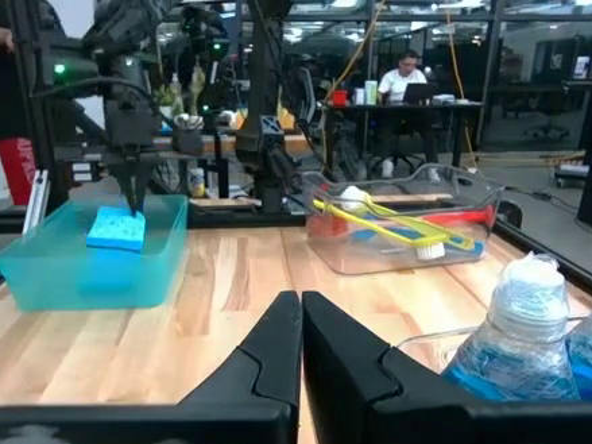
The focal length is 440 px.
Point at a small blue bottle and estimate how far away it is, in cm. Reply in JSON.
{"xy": [507, 366], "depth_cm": 19.0}
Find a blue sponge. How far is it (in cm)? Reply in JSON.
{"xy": [117, 228], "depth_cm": 56.3}
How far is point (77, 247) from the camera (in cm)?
68.5
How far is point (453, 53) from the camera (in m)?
4.400
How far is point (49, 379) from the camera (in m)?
0.383
